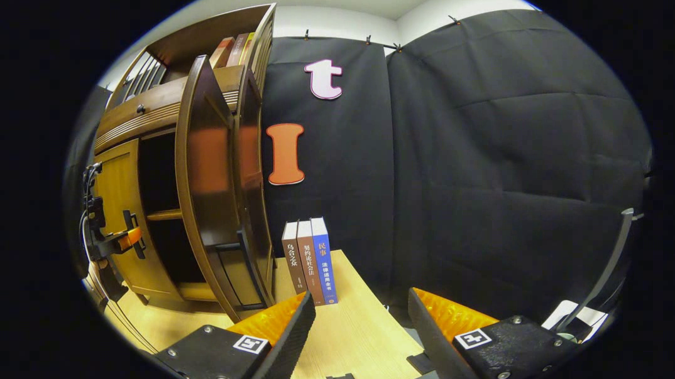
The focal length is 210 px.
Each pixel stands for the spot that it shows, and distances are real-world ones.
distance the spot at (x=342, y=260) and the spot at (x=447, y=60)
They're about 48.2 in apart.
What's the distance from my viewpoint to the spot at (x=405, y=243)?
Roughly 41.2 in from the viewpoint.
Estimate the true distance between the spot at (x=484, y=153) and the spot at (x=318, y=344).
They're about 35.0 in apart.
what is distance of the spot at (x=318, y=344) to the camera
The camera is 14.5 in from the spot at (x=318, y=344).
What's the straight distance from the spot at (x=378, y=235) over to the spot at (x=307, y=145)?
Somewhere around 27.3 in.
